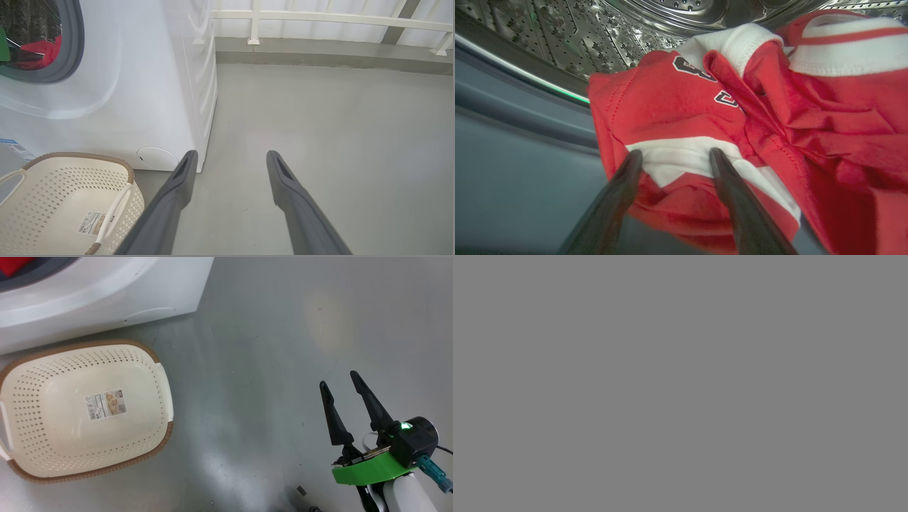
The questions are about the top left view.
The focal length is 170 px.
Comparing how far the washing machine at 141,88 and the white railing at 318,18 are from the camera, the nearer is the washing machine.
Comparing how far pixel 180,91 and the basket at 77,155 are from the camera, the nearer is pixel 180,91.
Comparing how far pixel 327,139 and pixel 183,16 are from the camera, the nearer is pixel 183,16.
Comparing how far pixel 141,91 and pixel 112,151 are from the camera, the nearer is pixel 141,91.
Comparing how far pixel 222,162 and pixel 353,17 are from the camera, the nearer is pixel 222,162.
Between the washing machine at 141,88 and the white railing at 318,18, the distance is 0.982 m.
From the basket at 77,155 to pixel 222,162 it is 0.357 m.
